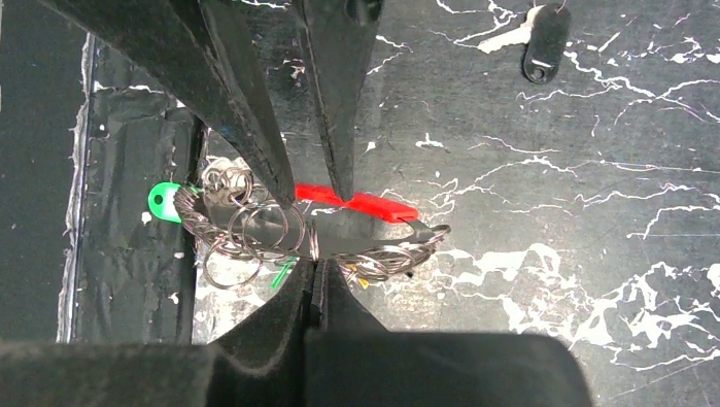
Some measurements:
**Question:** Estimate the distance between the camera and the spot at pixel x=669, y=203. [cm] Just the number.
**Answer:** 27.7

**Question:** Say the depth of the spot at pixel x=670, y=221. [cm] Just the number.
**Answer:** 27.7

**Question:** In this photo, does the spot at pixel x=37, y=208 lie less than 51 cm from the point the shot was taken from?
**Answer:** yep

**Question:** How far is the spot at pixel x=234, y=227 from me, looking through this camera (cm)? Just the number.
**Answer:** 17.7

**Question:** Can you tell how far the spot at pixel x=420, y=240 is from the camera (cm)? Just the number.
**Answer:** 16.8

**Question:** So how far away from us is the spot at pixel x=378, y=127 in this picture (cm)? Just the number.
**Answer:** 26.8

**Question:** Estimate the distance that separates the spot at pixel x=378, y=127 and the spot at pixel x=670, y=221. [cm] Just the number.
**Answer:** 18.6

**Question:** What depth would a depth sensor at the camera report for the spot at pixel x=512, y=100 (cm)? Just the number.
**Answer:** 27.4

